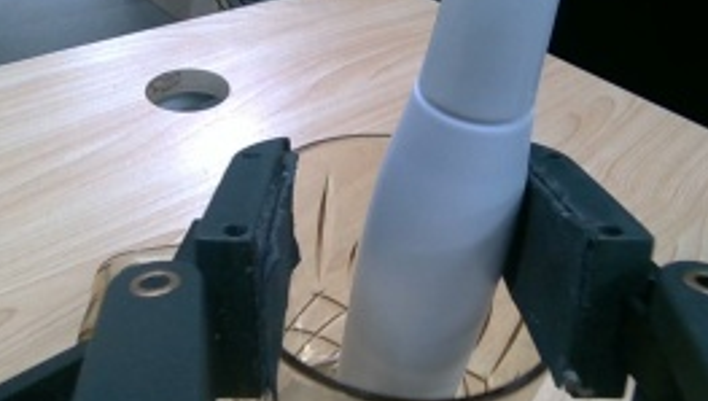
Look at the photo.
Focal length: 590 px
Prompt: Answer this for the image: the white toothbrush at (464,165) closer to the camera than the spot at (122,52)? Yes or no?
Response: yes

Prompt: What's the depth to the spot at (345,30)?
Response: ~42.9 centimeters

Prompt: distance from camera to the spot at (327,227)?
Response: ~16.5 centimeters

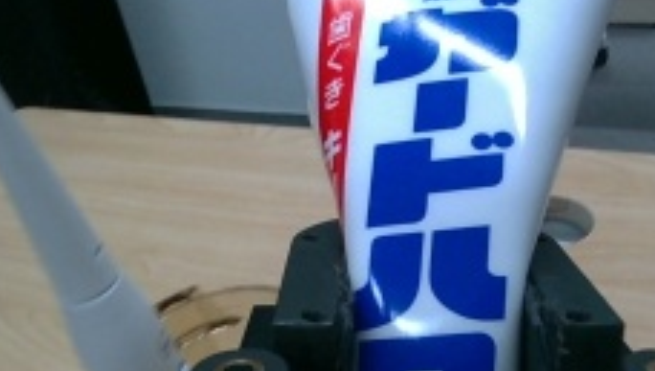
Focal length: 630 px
Prompt: Answer this for the image: the toothpaste tube at (446,102) closer to the camera than the white toothbrush at (30,205)? Yes or no?
Response: yes

Prompt: What's the depth to the spot at (644,268)?
Response: ~32.7 centimeters

Prompt: distance from camera to the spot at (10,254)?
Response: ~44.5 centimeters

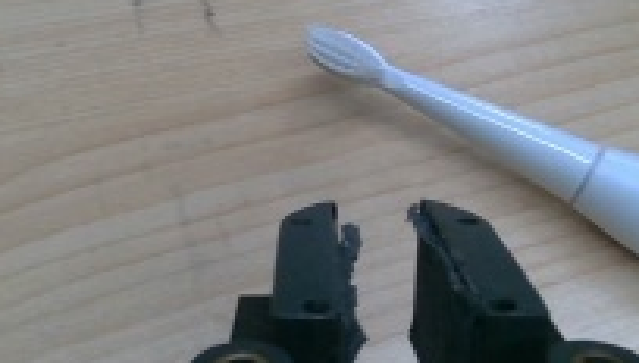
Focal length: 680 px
Prompt: What's the depth to the spot at (615,17)?
Response: ~22.1 centimeters

Prompt: distance from camera to the spot at (593,129)?
Response: ~19.3 centimeters

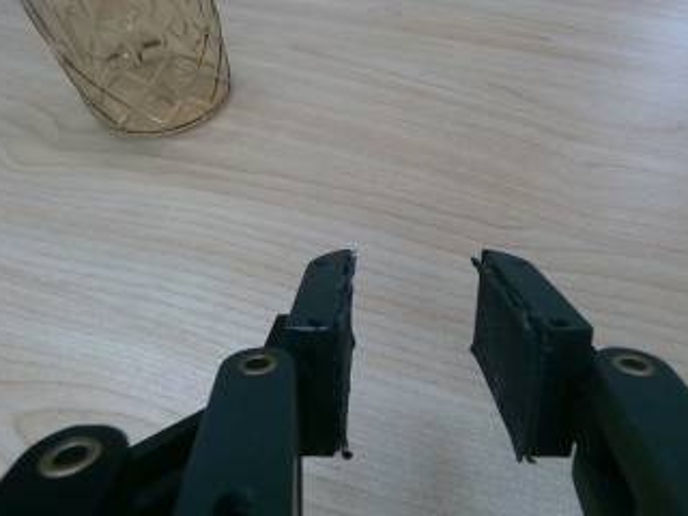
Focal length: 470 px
Prompt: What's the depth to the mug at (136,59)?
Response: ~20.2 centimeters

Prompt: distance from camera to the spot at (173,205)?
Response: ~20.2 centimeters

